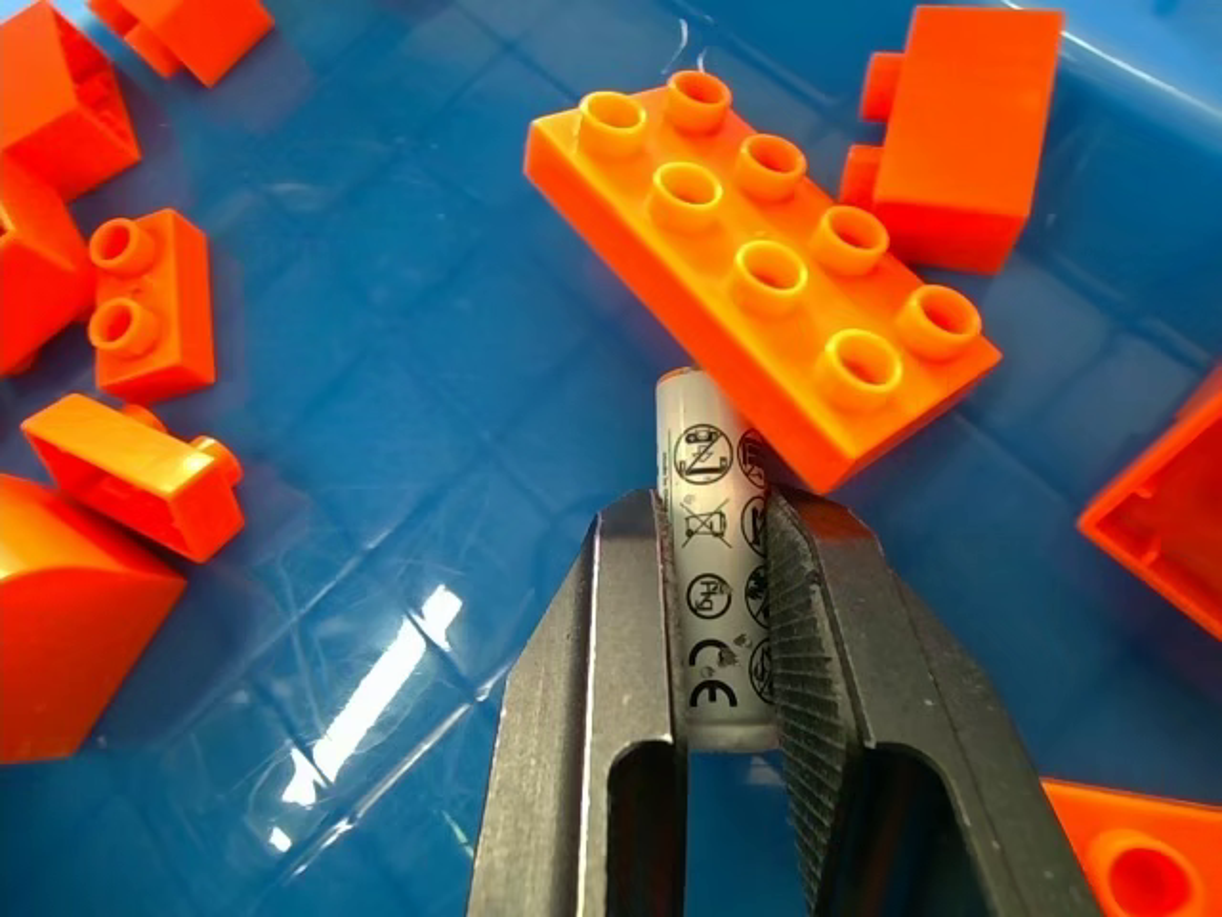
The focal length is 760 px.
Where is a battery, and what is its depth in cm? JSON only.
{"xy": [711, 457], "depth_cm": 9.3}
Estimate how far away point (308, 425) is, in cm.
12.5
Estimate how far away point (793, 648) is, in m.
0.08
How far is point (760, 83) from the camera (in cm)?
12.7
